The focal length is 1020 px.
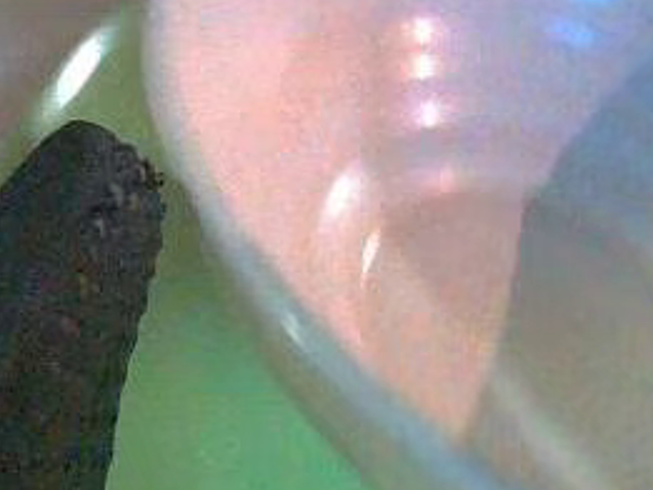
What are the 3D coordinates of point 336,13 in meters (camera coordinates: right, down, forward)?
(0.002, -0.042, 0.185)

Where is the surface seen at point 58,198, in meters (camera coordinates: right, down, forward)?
(-0.023, -0.004, 0.087)

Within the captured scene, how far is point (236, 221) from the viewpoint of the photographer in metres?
0.118

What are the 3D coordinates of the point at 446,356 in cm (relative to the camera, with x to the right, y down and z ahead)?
(2.3, 2.1, 19.1)

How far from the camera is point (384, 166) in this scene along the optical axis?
8.02 inches

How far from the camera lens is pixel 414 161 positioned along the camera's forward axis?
8.17 inches

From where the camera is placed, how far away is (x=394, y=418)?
0.105 meters

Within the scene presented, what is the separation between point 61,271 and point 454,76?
5.45 inches

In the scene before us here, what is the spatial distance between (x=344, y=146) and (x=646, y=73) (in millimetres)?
64

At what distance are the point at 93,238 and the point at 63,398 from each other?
0.015 m

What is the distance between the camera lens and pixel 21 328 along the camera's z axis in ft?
0.233

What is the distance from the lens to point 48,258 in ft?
0.255

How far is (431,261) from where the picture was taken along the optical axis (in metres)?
0.202

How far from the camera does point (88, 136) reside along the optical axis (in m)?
0.097

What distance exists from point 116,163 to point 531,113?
0.436 feet

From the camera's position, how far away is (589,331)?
0.668 feet
